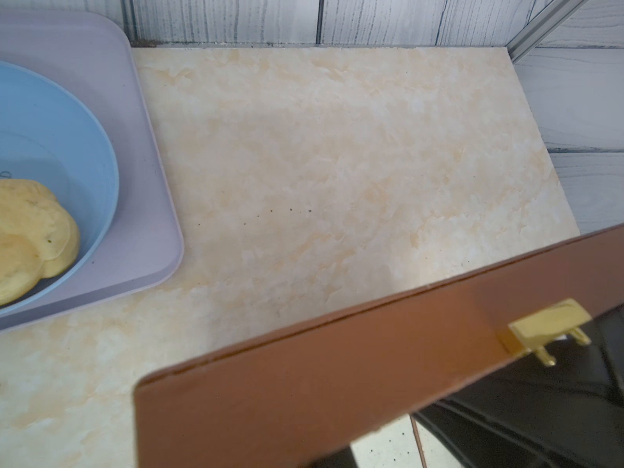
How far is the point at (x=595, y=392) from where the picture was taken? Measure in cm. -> That's 8.0 cm.
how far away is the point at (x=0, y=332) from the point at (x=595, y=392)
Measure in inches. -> Roughly 13.1 in.
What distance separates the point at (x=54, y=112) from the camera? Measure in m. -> The depth is 0.224 m.
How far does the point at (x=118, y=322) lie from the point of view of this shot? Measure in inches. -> It's 8.6 in away.
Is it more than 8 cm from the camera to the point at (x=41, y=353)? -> Yes
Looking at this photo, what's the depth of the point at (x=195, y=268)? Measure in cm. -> It's roughly 25.0 cm from the lens.
